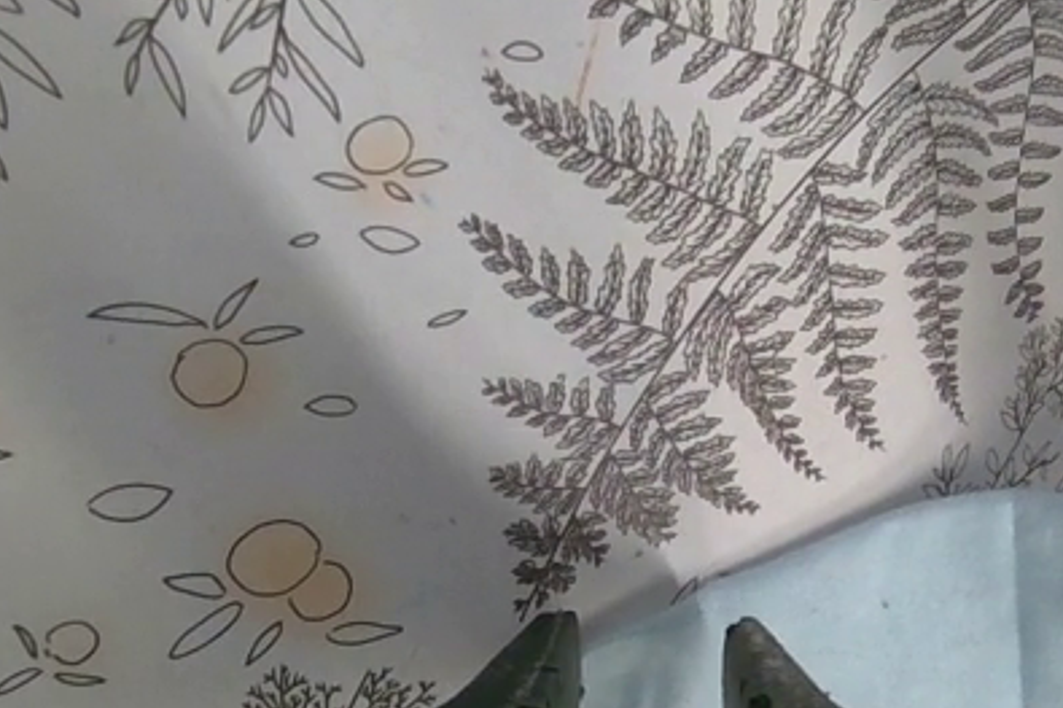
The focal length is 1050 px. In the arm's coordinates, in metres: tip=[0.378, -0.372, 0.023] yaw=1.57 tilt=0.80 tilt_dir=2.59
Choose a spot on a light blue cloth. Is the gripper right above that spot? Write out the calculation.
Light blue cloth: at (1021, 639)
Going straight down, the gripper lands at: (616, 621)
Gap right in the image ≈ 0.075 m
Gap up in the image ≈ -0.011 m
Image right, in the arm's axes = (cos(yaw), sin(yaw)) = (cos(1.57), sin(1.57)) = (0.001, 1.000)
Image up, in the arm's axes = (-sin(yaw), cos(yaw)) = (-1.000, 0.001)
Move = gap right * image right + gap up * image up = 0.075 * (0.001, 1.000) + (-0.011) * (-1.000, 0.001) = (0.011, 0.075) m
Target = tip + move = (0.378, -0.372) + (0.011, 0.075) = (0.389, -0.297) m
Distance to move = sqrt(0.011^2 + 0.075^2) = 0.076 m
Lined up (within 0.02 m)? 0.076 >= 0.02, so no
